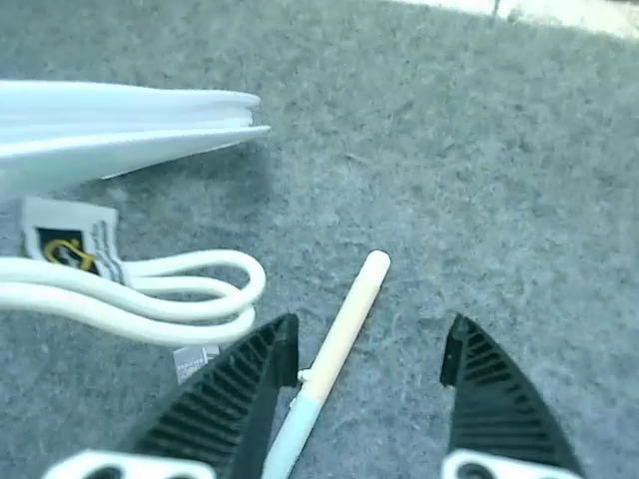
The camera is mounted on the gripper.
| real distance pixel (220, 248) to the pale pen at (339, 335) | 8.2cm |
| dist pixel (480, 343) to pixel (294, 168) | 15.7cm |
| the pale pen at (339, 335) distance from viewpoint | 19.9cm |
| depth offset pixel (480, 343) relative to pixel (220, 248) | -12.4cm |
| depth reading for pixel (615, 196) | 20.1cm |
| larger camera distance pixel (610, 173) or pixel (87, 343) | pixel (87, 343) |
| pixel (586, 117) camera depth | 21.5cm |
